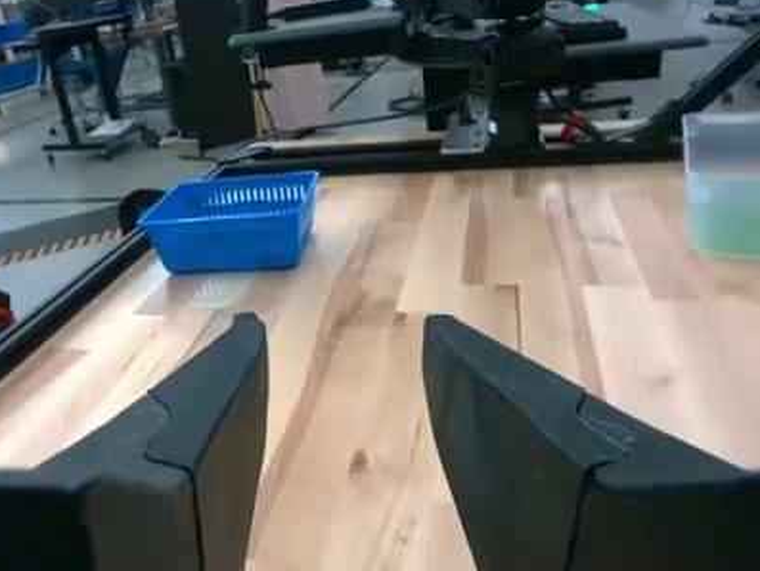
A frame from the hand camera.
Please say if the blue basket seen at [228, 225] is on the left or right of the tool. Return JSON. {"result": "left"}
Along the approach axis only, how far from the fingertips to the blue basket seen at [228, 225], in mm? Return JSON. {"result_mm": 408}
